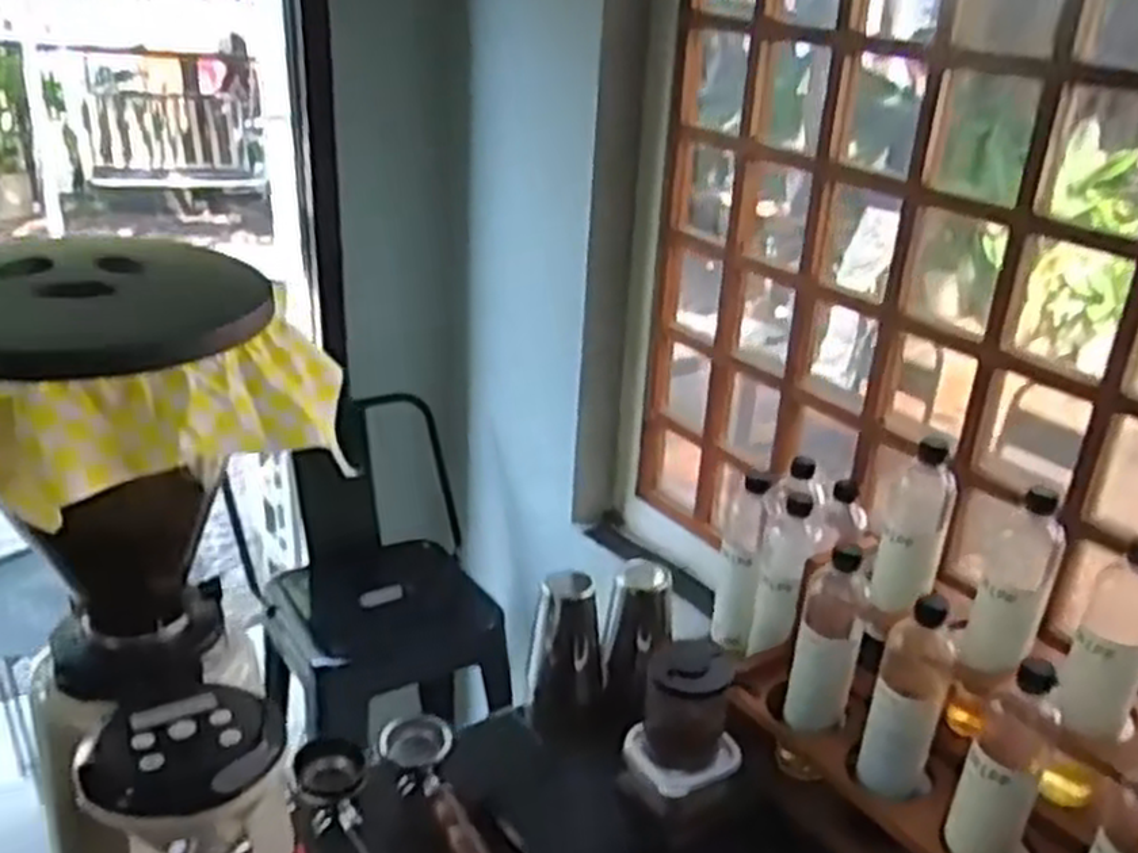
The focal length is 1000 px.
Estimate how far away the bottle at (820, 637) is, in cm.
104.8
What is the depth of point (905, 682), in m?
0.938
